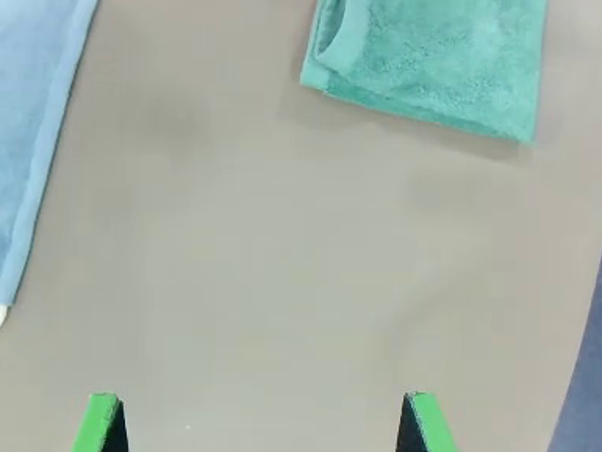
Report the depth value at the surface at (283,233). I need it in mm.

About 410 mm.

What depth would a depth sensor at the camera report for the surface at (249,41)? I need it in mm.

About 424 mm.

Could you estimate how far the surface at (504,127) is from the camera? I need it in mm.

About 381 mm.

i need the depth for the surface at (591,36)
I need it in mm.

About 406 mm.

